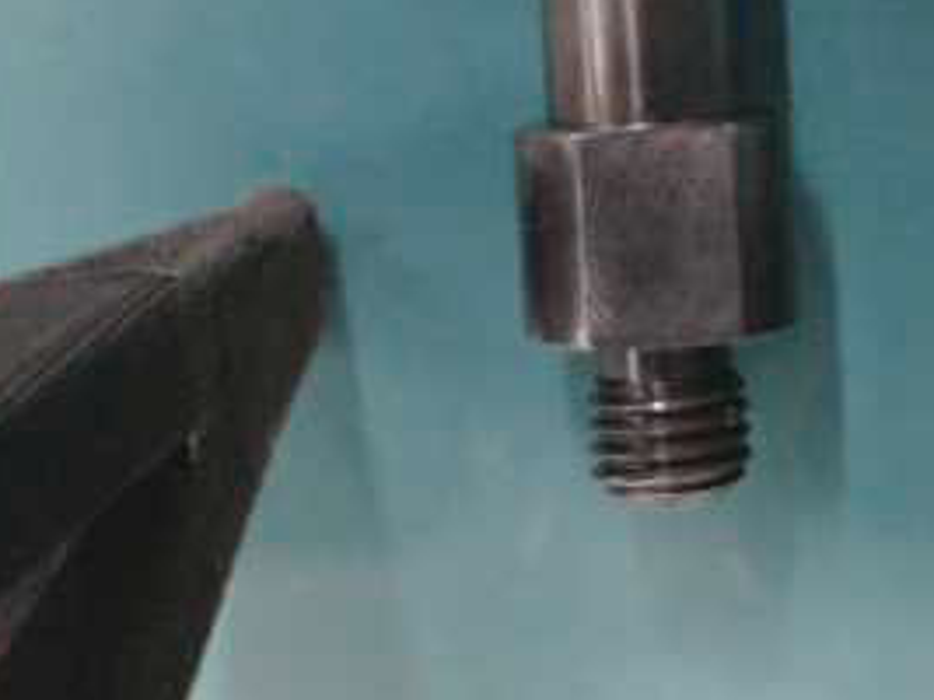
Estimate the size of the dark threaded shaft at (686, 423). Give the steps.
Actual span ≈ 1.1 cm
Edges: (596, 426), (747, 421)
Span in pixels = √((747 − 596)² + (426 − 421)²) = 151 px
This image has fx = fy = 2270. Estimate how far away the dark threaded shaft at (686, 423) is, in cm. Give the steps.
Distance from the camera = focal length × actual span ÷ span in pixels = 2270 × 1.1 ÷ 151 = 16.5 cm
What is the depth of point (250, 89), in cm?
16.8
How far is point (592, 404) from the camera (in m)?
0.17
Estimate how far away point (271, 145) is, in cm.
16.8
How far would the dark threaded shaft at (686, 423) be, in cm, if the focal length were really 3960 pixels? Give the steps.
Distance from the camera = focal length × actual span ÷ span in pixels = 3960 × 1.1 ÷ 151 = 28.8 cm
